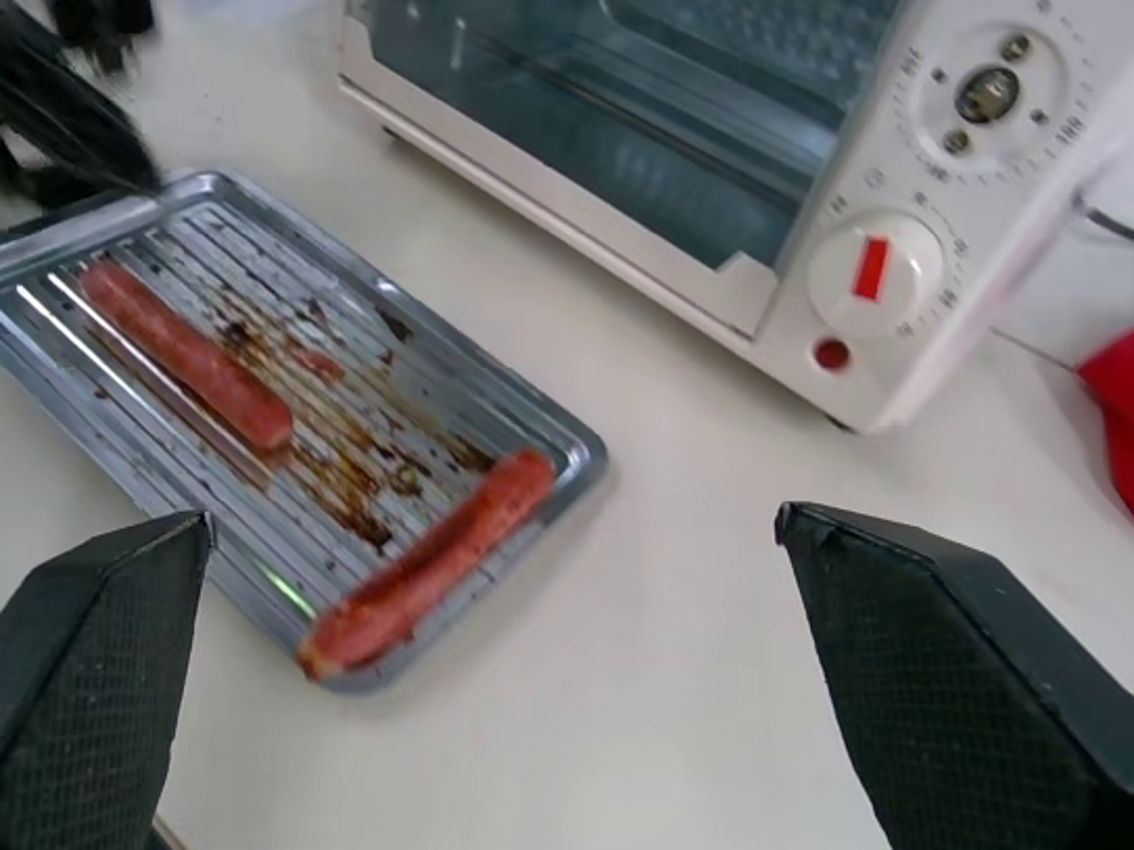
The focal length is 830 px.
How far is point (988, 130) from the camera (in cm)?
24.4
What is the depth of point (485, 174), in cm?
37.1
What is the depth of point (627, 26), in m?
0.469
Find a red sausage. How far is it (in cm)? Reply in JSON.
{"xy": [149, 322], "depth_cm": 32.6}
